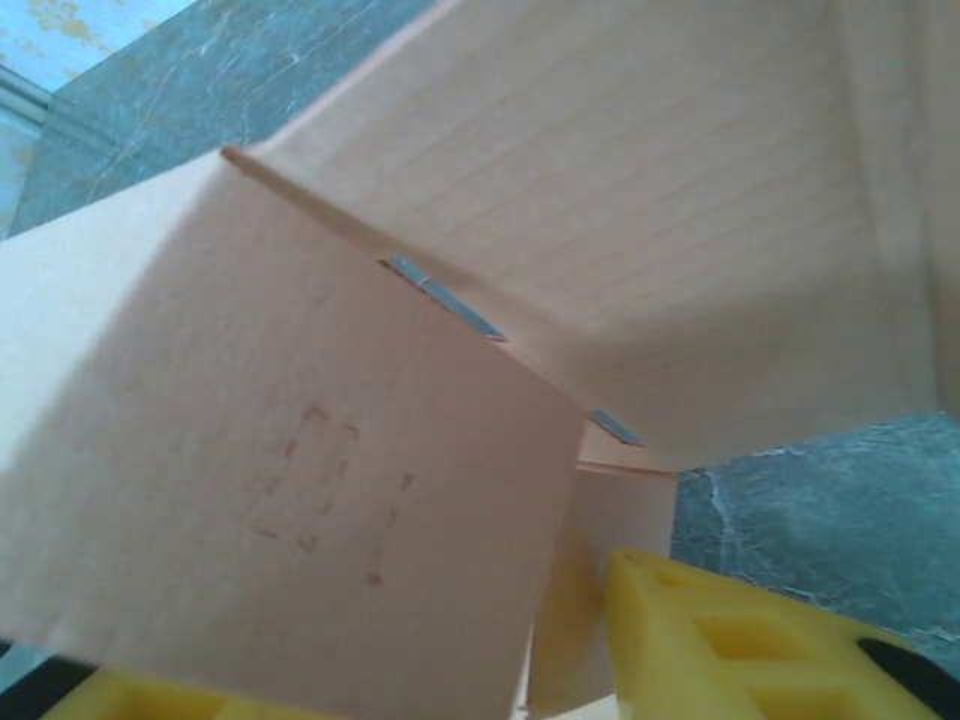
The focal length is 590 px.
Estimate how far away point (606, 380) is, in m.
0.08
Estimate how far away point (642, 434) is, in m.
0.10
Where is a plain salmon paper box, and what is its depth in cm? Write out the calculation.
Position in the image: (285, 486)
Edge pixels: (217, 687), (317, 222)
Size in pixels = sqrt((317 - 217)^2 + (687 - 222)^2) = 476 px
Actual size: about 3.9 cm
Distance = focal length * actual size / size in pixels = 590 * 3.9 / 476 = 4.8 cm
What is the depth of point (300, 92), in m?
0.32
